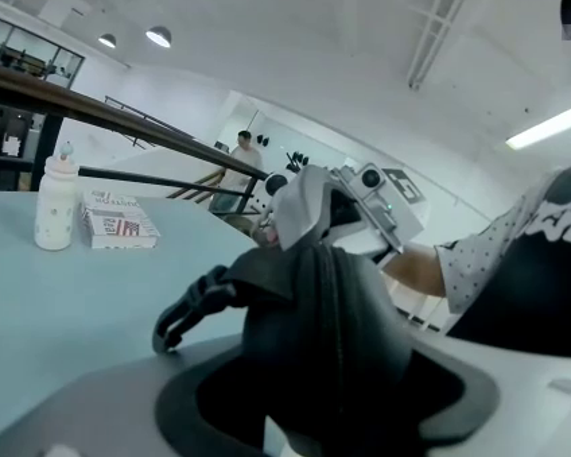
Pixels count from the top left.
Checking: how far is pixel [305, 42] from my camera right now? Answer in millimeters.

About 2960 millimeters

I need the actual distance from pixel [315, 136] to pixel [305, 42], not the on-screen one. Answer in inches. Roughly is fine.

About 88 inches

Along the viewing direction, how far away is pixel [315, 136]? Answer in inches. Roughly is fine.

About 191 inches

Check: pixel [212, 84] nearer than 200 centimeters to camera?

No

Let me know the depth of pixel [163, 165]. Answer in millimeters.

About 2639 millimeters

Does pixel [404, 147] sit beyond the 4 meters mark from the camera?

No

